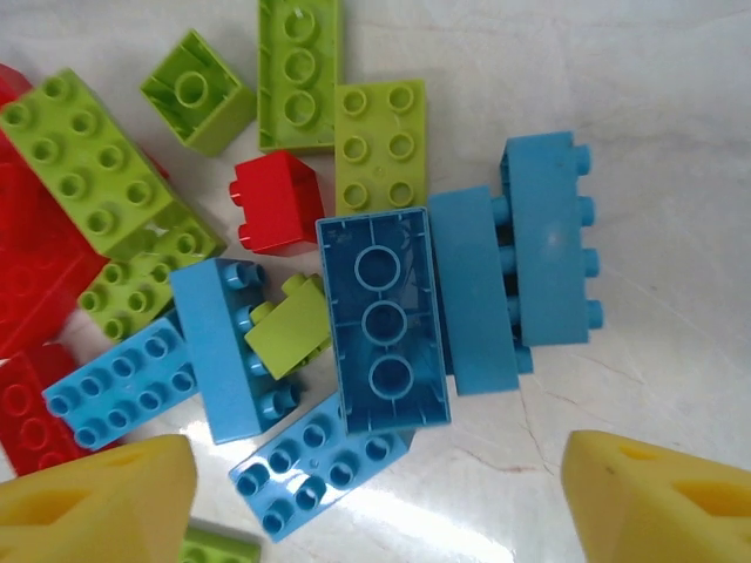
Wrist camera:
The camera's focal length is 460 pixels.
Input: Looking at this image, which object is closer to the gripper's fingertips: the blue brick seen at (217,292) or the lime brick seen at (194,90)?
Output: the blue brick
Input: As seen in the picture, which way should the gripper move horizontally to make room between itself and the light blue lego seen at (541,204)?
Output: left
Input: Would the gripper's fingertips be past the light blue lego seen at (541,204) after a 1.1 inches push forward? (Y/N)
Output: N
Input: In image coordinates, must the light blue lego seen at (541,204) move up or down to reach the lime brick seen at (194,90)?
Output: up
